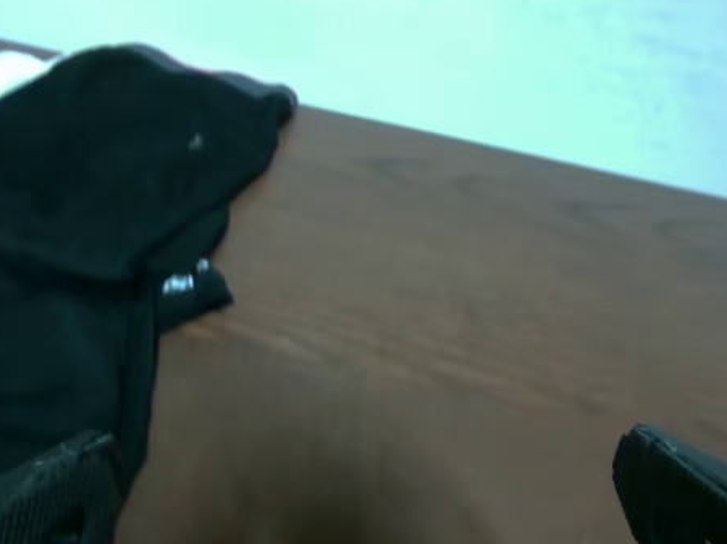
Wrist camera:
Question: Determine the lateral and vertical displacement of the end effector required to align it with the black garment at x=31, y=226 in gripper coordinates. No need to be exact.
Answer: 21 cm left and 4 cm down.

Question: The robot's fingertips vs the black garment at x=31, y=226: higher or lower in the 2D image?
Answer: Lower.

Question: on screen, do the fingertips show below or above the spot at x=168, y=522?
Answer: Above.

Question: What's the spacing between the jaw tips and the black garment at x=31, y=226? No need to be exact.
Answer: 31 cm.

